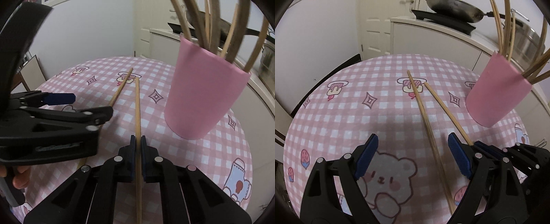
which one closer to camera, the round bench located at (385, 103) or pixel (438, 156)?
Pixel (438, 156).
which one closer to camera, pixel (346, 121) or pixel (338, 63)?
Pixel (346, 121).
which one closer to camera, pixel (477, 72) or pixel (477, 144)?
Pixel (477, 144).
